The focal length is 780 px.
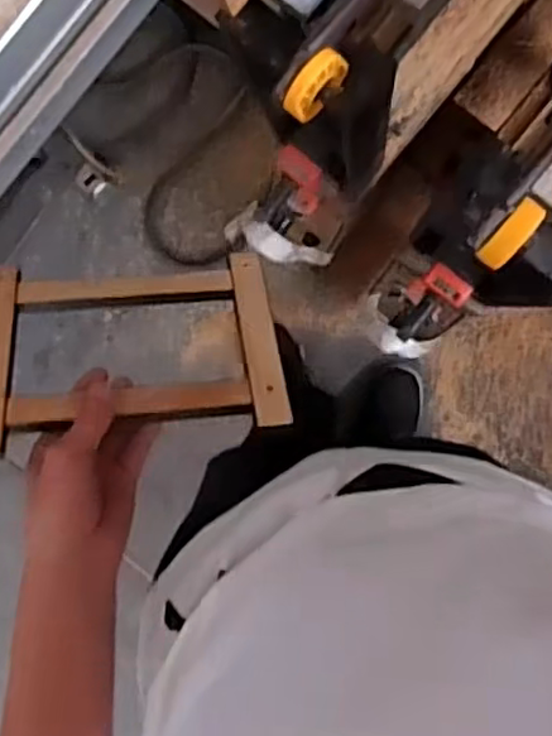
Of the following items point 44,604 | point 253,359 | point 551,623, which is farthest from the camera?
point 253,359

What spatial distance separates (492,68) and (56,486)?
1.225m

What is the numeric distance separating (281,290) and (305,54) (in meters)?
1.028

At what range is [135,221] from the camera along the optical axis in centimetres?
157.7

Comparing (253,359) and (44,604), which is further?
(253,359)

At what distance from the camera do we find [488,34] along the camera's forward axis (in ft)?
3.151

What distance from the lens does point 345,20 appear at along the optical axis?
48.0 cm

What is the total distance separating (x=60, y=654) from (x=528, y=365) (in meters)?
1.179

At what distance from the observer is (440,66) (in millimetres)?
937

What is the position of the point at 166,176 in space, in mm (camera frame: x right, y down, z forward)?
(-226, -397, 1554)

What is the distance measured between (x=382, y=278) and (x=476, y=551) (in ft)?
2.984

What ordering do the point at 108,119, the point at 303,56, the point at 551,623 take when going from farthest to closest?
the point at 108,119, the point at 303,56, the point at 551,623

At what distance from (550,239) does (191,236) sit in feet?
3.550

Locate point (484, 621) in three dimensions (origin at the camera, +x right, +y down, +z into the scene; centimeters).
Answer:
(7.2, 8.6, 28.9)

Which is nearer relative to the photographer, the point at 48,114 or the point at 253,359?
the point at 48,114

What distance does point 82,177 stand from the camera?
4.796ft

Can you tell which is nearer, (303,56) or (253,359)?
(303,56)

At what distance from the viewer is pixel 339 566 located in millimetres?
370

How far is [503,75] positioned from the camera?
4.701 ft

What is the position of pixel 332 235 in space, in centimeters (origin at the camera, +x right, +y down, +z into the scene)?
(9.4, -22.5, 128.4)

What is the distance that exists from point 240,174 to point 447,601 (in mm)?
1270

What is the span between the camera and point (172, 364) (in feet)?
5.284

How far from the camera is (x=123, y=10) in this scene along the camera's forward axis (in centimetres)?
29.2
